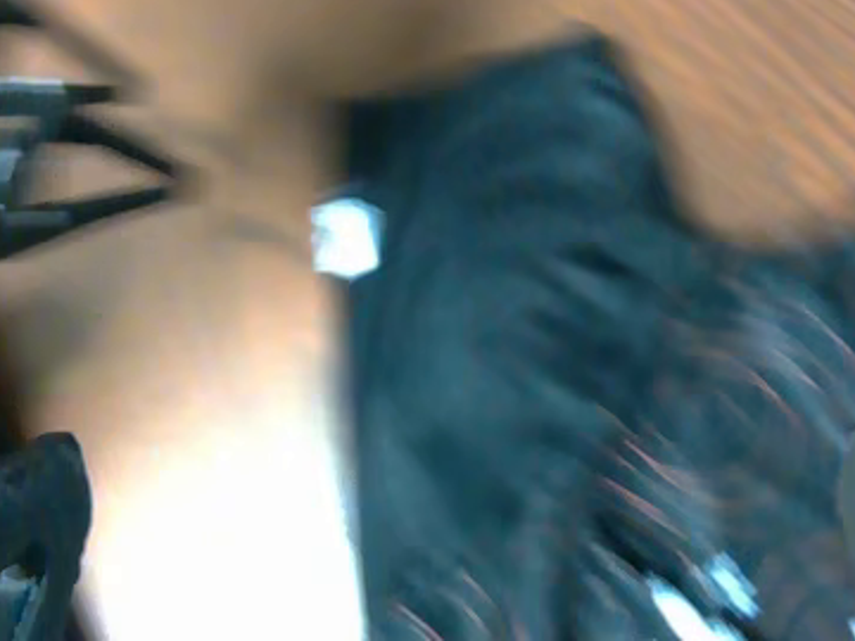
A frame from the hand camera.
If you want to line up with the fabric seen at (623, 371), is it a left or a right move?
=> Right.
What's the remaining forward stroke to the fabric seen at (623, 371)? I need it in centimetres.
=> 20.4 cm.
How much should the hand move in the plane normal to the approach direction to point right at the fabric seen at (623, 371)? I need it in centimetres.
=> Right 7.1 cm and down 13.1 cm.
